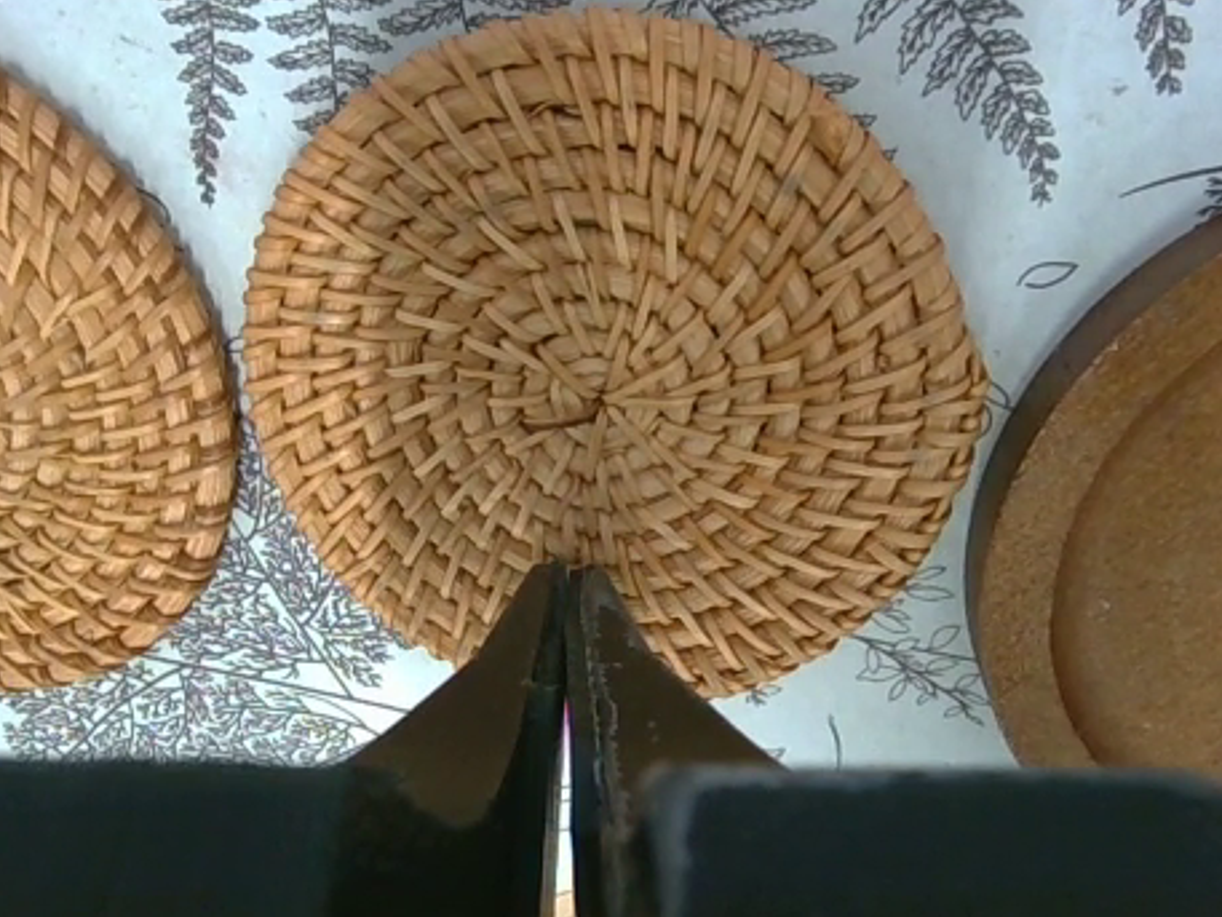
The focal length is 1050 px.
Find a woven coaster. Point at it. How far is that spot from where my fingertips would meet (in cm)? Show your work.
Where the fingertips would meet: at (569, 589), depth ≈ 14.9 cm
Woven coaster: at (613, 340), depth ≈ 13.6 cm
Forward = object depth − fingertip depth = 13.6 − 14.9 = -1.3 cm
Right of the fingertips ≈ 0.6 cm
Down from the fingertips ≈ -3.4 cm
Total distance = √(forward² + right² + down²) = √((-1.3)² + 0.6² + (-3.4)²) = 3.7 cm
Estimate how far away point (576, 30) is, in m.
0.124
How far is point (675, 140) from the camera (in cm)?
12.6
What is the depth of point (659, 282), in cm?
13.4
